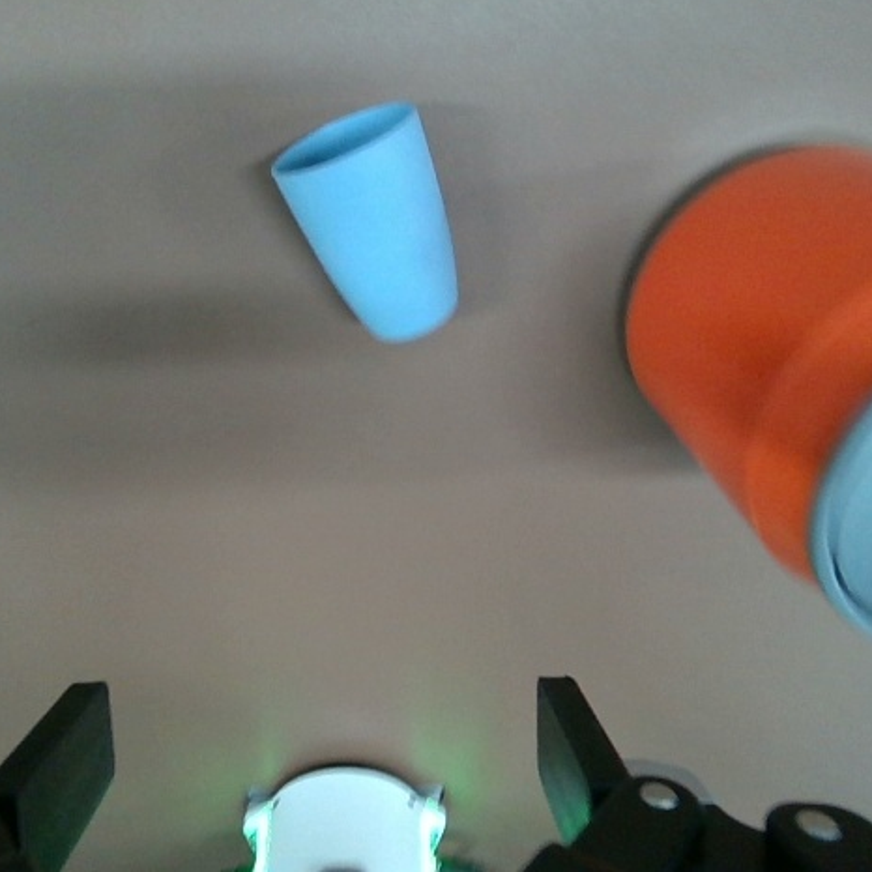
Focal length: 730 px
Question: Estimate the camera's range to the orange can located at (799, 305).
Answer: Roughly 28.5 cm.

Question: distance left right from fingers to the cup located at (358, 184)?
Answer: 0.6 cm to the right.

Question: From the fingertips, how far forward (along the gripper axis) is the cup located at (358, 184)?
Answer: Roughly 19.1 cm.

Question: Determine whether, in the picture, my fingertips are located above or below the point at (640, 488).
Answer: Below.

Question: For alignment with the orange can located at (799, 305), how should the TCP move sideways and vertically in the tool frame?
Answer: 18.1 cm to the right, then 9.3 cm up.

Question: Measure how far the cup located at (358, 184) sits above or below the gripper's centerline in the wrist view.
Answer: 15.1 cm up.

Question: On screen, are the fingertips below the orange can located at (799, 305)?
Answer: Yes.

